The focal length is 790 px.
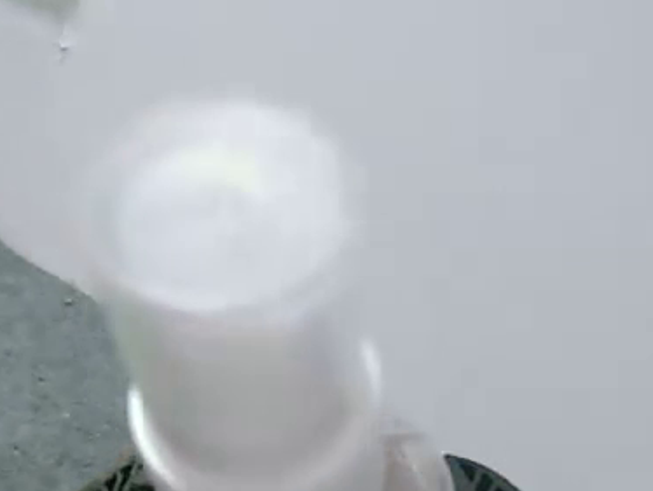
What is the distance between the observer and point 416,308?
1.965ft

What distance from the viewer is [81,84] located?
2.375 feet

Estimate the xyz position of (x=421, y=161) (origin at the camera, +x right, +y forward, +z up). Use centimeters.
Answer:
(6.9, 57.6, 6.0)

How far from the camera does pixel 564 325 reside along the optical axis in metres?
0.550

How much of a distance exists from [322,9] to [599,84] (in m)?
0.202

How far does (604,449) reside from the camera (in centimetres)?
54.7

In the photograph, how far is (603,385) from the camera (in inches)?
21.40

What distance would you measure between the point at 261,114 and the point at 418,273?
0.574ft

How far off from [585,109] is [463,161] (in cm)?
8.9

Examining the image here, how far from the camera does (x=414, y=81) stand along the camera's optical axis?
56.1cm

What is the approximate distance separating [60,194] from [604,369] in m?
0.515

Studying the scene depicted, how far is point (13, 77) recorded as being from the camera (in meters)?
0.765

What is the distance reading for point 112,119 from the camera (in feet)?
2.322

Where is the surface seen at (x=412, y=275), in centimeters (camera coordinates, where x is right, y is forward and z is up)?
(6.5, 59.6, -2.3)

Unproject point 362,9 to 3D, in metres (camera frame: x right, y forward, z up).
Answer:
(0.025, 0.567, 0.164)

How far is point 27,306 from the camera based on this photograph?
0.661m

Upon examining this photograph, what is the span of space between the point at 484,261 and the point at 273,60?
0.721ft

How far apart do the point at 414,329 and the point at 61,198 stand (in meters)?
0.373
